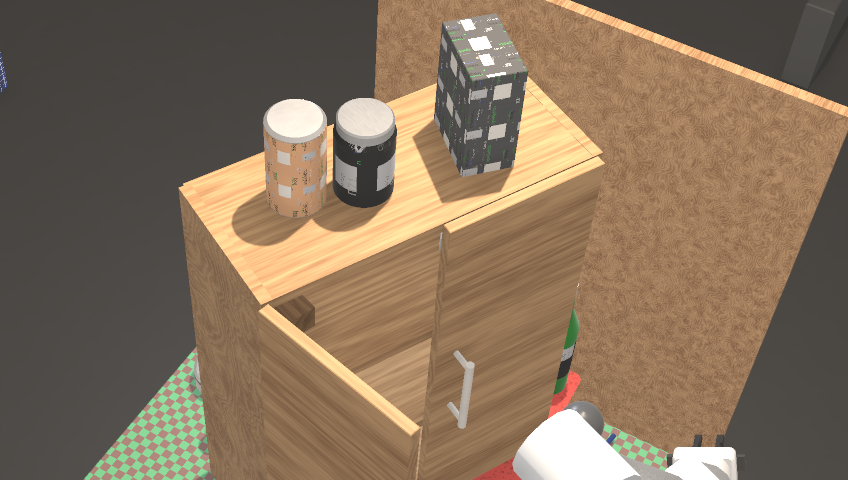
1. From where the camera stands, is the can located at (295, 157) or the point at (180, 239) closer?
the can located at (295, 157)
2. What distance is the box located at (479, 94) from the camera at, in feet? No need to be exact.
5 feet
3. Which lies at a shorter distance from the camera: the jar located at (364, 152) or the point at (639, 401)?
the jar located at (364, 152)
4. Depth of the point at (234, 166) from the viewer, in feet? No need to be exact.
5 feet
